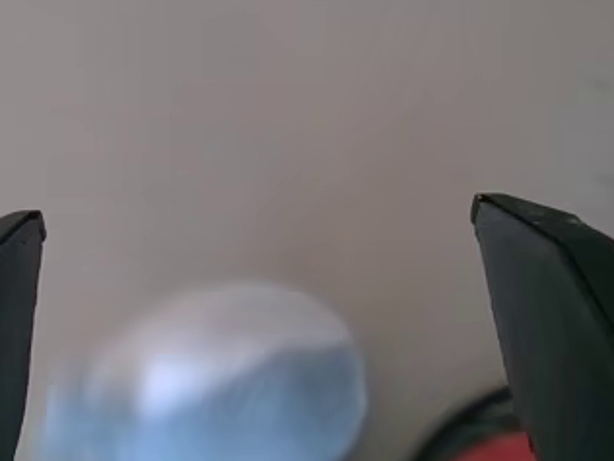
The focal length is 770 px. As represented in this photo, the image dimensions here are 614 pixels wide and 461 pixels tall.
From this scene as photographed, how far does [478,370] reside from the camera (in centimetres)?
28.6

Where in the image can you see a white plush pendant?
(212,391)

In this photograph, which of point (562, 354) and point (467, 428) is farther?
point (467, 428)

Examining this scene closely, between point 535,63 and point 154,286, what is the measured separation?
0.244 meters

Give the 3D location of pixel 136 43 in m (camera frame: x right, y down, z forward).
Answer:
(-0.105, -0.115, 0.461)

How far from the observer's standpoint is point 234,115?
40.4cm

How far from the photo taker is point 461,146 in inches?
14.91

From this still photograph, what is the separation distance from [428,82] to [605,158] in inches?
3.85

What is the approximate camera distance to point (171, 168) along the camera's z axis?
37.3cm

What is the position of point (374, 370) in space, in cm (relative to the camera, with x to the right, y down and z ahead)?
(2.3, 5.1, 28.6)

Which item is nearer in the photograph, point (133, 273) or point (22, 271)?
point (22, 271)

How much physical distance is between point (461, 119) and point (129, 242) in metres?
0.176

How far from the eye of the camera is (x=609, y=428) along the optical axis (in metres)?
0.085

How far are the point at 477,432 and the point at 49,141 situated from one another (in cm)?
26.0

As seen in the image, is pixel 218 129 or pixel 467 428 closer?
pixel 467 428

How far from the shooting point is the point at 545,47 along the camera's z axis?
439 millimetres

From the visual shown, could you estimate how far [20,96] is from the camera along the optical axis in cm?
42.3

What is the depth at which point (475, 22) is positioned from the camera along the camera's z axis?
46.1 centimetres
